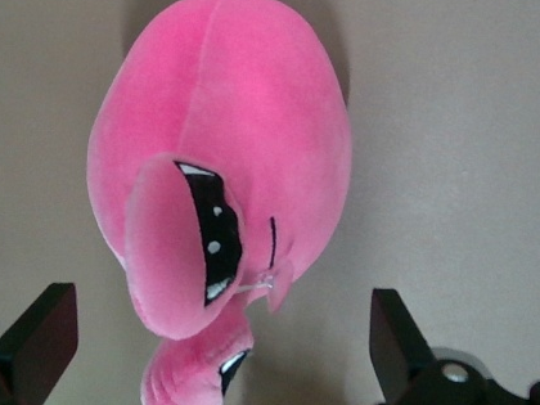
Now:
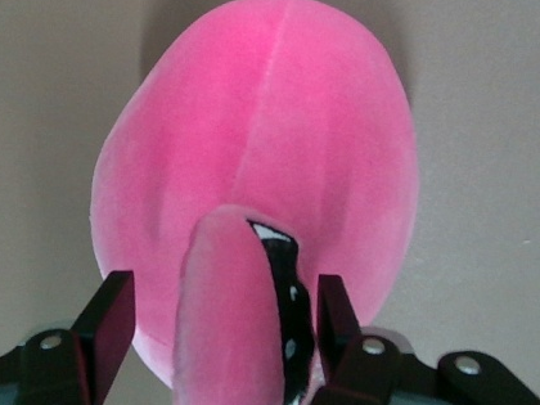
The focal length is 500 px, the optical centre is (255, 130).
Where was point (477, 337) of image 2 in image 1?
[445, 261]
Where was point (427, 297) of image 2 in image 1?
[391, 231]
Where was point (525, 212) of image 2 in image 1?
[458, 147]
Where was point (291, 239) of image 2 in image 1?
[215, 175]
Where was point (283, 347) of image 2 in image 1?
[215, 244]
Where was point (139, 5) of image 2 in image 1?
[119, 12]
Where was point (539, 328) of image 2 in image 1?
[488, 246]
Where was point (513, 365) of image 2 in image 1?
[473, 282]
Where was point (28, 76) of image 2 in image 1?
[40, 82]
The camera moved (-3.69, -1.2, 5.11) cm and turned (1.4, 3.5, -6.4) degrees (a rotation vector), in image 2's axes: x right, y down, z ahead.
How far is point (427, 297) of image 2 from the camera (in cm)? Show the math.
Match in image 1: (391, 231)
Lens distortion: small
Without the rotation = (391, 231) rotated by (-1.4, -3.5, 6.4) degrees = (347, 255)
Disparity in x = 347 - 427 = -80 px
Pixels from centre = 347 - 255 = 92 px
Depth = (focal length · move right - pixels from centre · move ahead) / disparity = (500 · (-3.69) - 92 · 5.11) / (-80) = (-1845 - 470.12) / (-80) = -2315.12 / (-80) = 28.9 cm
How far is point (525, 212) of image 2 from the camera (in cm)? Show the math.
Match in image 1: (458, 147)
Lens distortion: small
Without the rotation = (458, 147) rotated by (-1.4, -3.5, 6.4) degrees = (420, 179)
Disparity in x = 420 - 525 = -105 px
Pixels from centre = 420 - 255 = 165 px
Depth = (focal length · move right - pixels from centre · move ahead) / disparity = (500 · (-3.69) - 165 · 5.11) / (-105) = (-1845 - 843.15) / (-105) = -2688.15 / (-105) = 25.6 cm
